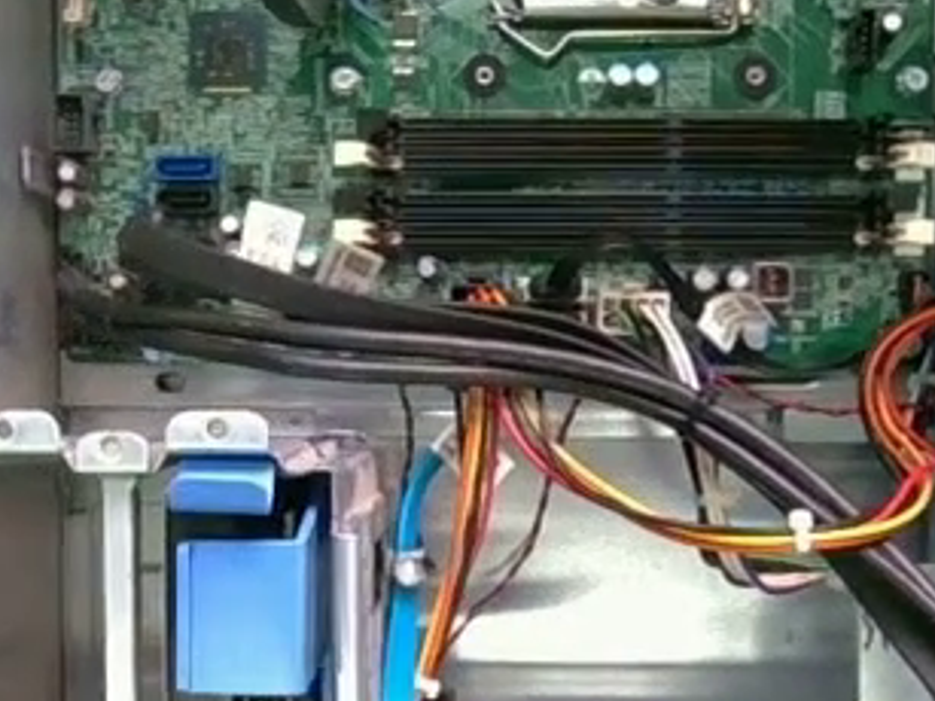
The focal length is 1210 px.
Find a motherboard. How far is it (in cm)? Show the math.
Pixel: (540, 7)
Opposite edges: (62, 44), (933, 44)
Size in the image = 933 - 62 = 871 px
True size ≈ 24.3 cm
Depth = focal length × true size / size in the image = 1210 × 24.3 / 871 = 33.8 cm
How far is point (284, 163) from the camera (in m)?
0.337
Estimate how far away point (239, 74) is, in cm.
33.5
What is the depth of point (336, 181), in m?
0.337
